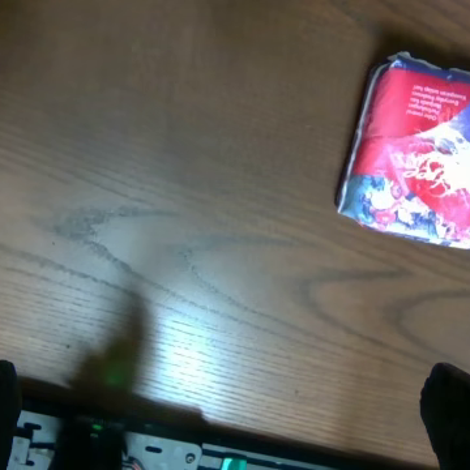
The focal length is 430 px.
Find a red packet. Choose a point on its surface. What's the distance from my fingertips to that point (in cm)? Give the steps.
Where the fingertips would meet: at (213, 386), depth ≈ 9.5 cm
Red packet: at (447, 156), depth ≈ 30.5 cm
Ahead = object depth − fingertip depth = 30.5 − 9.5 = 21.0 cm
Right of the fingertips ≈ 16.7 cm
Down from the fingertips ≈ -9.2 cm
Straight-line distance = √(ahead² + right² + down²) = √(21.0² + 16.7² + (-9.2)²) = 28.4 cm
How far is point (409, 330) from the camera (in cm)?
40.6
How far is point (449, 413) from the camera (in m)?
0.085
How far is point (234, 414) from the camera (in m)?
0.414
